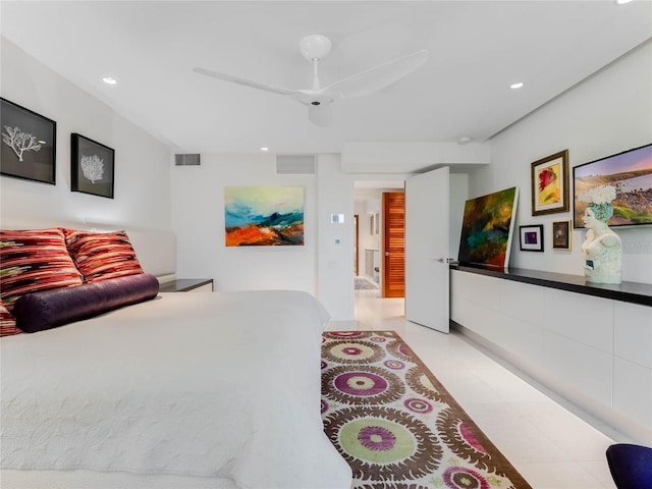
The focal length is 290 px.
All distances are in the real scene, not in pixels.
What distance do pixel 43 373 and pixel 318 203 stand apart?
354cm

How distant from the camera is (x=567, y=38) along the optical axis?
1.88 m

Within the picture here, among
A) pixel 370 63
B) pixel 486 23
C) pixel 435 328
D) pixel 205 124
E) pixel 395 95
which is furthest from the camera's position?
pixel 435 328

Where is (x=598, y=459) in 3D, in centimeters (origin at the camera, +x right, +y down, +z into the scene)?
(149, 118, 158)

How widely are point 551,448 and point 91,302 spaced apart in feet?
8.94

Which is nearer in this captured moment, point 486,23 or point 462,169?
point 486,23

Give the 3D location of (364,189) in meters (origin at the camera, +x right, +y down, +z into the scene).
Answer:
(0.96, -1.37, 7.23)

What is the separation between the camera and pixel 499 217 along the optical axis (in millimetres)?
3432

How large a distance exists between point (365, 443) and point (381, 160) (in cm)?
316

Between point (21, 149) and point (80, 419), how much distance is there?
2.12 meters

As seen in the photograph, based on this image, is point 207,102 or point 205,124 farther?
point 205,124

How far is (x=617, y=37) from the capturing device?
188cm

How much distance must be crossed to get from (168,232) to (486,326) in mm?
4076

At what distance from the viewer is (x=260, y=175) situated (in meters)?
4.28

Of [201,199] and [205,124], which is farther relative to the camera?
[201,199]

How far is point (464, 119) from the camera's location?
312 centimetres

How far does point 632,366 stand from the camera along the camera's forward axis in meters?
1.64

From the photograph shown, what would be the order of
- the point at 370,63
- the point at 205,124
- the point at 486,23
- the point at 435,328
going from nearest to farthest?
the point at 486,23, the point at 370,63, the point at 205,124, the point at 435,328

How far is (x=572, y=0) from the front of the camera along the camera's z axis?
1.59 meters

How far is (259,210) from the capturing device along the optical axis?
4238mm

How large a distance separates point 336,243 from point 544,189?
98.3 inches

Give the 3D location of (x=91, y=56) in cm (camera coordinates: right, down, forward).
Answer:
(-166, -133, 203)

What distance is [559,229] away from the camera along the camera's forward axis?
271 centimetres
